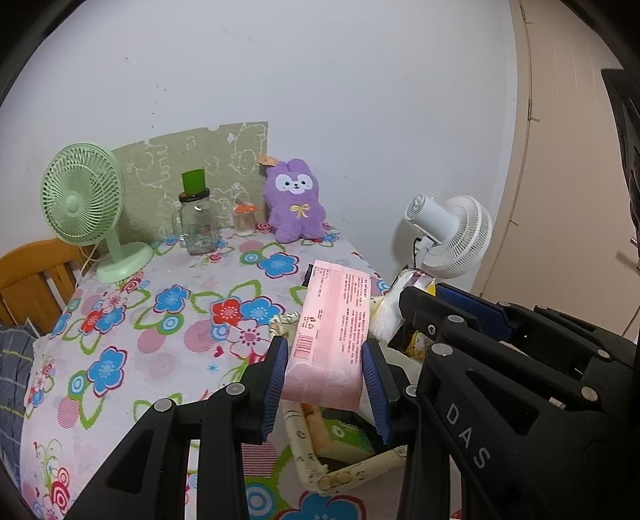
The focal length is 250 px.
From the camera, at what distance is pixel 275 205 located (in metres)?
0.550

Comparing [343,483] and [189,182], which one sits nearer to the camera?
[343,483]

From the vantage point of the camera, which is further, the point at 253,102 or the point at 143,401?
the point at 253,102

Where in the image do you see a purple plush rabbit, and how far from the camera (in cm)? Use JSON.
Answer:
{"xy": [294, 204], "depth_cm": 54.0}

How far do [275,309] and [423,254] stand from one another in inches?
21.45

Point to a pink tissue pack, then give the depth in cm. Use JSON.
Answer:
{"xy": [334, 340], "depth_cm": 12.3}

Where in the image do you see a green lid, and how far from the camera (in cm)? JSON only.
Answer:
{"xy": [194, 182], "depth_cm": 43.0}

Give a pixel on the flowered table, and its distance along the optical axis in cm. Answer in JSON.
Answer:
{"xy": [159, 320], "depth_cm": 33.6}

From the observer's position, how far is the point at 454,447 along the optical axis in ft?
0.141

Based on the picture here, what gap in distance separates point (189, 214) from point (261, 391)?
1.597ft

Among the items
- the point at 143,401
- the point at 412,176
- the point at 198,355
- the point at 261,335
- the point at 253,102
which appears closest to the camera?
the point at 143,401

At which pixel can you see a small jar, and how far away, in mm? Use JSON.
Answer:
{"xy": [245, 220], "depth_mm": 565}

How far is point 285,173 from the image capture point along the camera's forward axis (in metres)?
0.557

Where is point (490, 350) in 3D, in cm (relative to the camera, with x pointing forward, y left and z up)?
(6.4, -5.4, -2.3)

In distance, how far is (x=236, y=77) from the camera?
0.420m

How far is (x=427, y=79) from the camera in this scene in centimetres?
55.0

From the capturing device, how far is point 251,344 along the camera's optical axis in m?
0.316

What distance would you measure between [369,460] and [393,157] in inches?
30.60

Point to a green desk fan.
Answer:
(86, 208)

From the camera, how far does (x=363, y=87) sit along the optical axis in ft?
1.736

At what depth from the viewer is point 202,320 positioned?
0.346 metres

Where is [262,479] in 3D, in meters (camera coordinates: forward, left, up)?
(0.173, 0.058, -0.191)

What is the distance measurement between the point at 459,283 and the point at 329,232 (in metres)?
0.891
